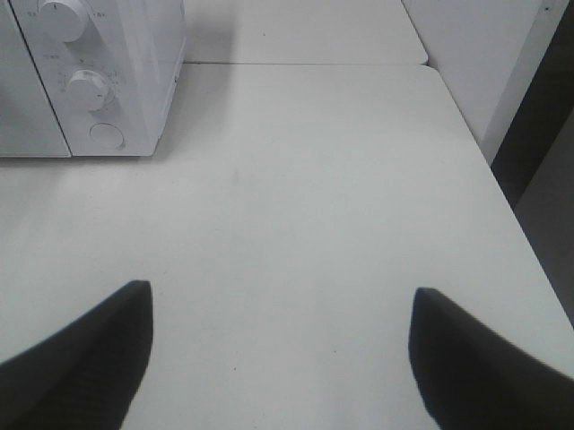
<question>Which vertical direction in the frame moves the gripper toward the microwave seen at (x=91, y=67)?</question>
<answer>up</answer>
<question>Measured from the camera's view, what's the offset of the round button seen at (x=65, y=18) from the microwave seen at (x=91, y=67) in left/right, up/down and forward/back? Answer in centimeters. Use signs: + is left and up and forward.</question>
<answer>(+0.1, +2.8, -4.8)</answer>
